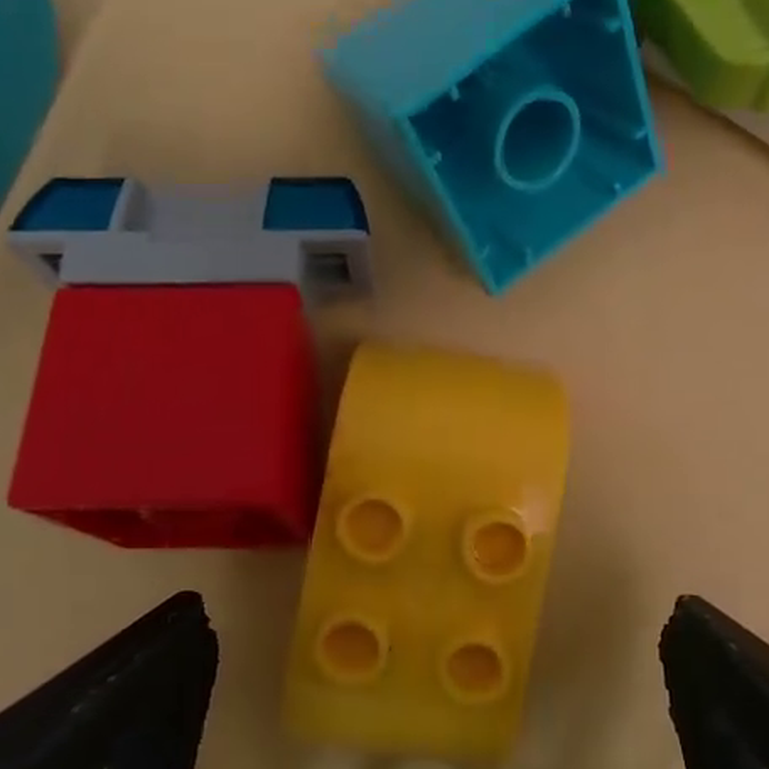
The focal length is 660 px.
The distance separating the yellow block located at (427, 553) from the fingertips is 1.6 centimetres.
